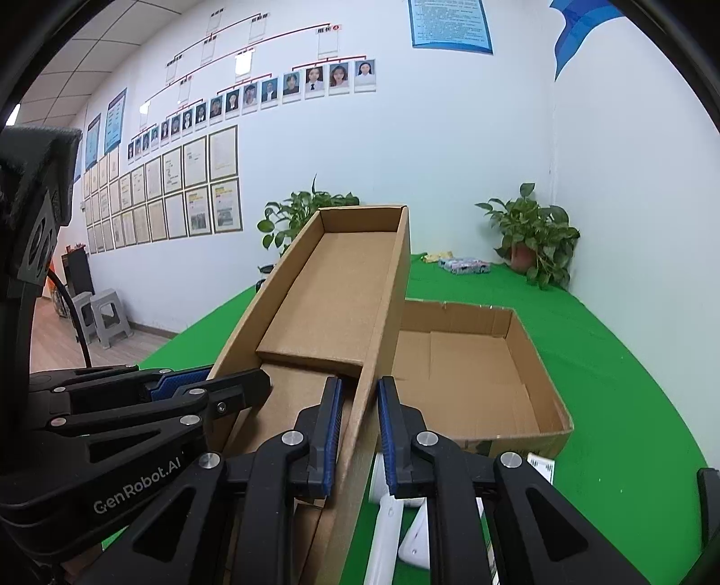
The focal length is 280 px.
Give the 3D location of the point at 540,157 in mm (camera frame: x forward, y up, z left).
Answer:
(879, 683, -791)

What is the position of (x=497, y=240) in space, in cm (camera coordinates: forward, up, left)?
(110.7, 32.4, -62.1)

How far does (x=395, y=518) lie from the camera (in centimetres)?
20.3

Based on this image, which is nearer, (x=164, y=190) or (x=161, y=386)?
(x=161, y=386)

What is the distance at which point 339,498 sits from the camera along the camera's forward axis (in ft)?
0.253

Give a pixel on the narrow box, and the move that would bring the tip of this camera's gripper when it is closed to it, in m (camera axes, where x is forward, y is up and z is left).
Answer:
(341,296), offset (0.042, 0.047, 0.012)

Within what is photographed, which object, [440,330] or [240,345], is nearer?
[240,345]

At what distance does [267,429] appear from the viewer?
126mm

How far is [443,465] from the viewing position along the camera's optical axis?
0.210ft

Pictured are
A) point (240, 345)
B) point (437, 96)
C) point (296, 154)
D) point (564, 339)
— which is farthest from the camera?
point (296, 154)

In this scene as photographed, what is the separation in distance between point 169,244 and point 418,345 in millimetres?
1867

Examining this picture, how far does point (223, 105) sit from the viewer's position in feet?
3.597

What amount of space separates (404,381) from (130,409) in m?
0.404

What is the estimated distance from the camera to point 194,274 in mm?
1607

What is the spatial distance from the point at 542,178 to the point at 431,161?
0.513 meters

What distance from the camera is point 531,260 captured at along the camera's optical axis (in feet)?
2.957

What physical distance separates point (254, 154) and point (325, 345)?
1.430 meters

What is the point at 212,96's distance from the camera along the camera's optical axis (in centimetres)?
108.0
